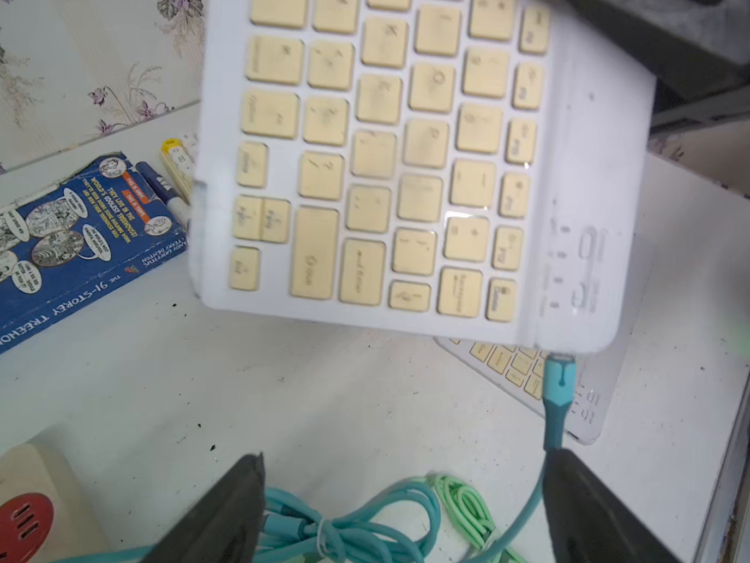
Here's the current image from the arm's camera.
I wonder which is closer to the gripper fingertips, the beige power strip @ column 19, row 516 or the wireless keyboard @ column 423, row 127. Answer in JSON.
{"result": "wireless keyboard"}
